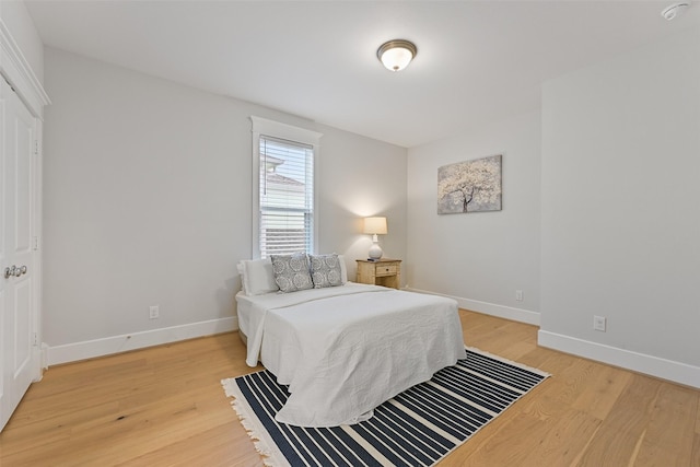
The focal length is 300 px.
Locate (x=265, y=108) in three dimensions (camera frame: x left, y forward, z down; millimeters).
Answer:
(1005, 3521, -1478)

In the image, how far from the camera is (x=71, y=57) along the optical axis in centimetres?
250

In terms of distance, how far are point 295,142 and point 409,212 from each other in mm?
2314

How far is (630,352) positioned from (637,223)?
104cm

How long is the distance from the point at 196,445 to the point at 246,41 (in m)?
2.71

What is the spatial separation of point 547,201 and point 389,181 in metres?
2.41

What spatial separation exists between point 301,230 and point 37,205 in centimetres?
237

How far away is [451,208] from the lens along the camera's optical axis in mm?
4426

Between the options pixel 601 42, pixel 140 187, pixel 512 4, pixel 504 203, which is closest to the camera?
pixel 512 4

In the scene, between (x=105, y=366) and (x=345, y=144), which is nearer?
(x=105, y=366)

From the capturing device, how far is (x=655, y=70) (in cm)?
232

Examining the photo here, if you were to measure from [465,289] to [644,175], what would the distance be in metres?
2.42

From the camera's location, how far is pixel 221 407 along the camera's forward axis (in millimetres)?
1860

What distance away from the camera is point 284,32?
2.21 m

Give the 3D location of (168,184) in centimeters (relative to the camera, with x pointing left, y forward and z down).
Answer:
(178, 292, -48)

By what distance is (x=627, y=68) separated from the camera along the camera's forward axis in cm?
245

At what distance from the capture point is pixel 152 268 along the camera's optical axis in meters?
2.84

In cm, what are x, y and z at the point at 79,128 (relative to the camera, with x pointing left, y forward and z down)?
(230, 253, -89)

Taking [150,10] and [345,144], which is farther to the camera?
[345,144]

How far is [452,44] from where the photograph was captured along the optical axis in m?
2.33

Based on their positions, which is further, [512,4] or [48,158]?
[48,158]

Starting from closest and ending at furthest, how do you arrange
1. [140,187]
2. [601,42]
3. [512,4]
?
[512,4] → [601,42] → [140,187]

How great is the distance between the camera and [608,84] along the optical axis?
2537 mm
